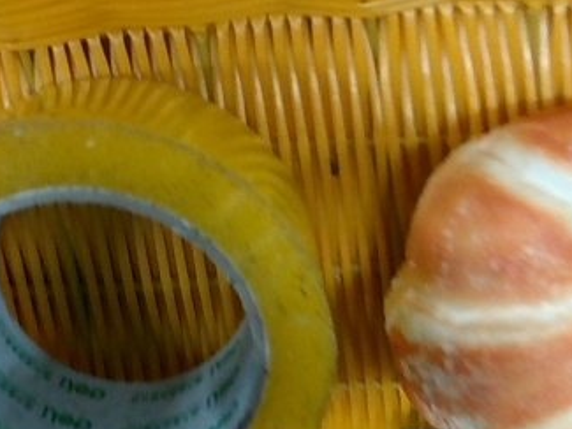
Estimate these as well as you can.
Distance, point x=546, y=278 to point x=224, y=102, in inches? Answer: 3.5
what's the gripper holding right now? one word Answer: nothing
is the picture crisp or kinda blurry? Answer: a bit blurry
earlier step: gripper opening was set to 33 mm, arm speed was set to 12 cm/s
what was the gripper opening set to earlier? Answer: 33 mm
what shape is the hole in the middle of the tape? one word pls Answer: round
